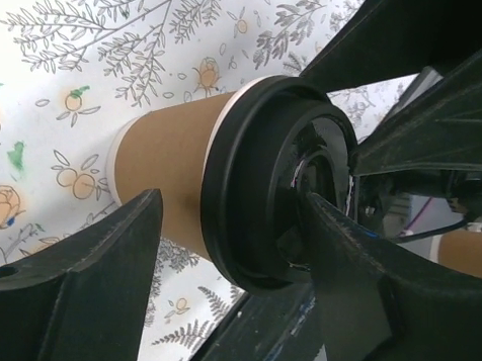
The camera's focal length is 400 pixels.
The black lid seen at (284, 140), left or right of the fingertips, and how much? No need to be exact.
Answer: 18 mm to the right
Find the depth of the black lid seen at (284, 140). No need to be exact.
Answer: 135 mm
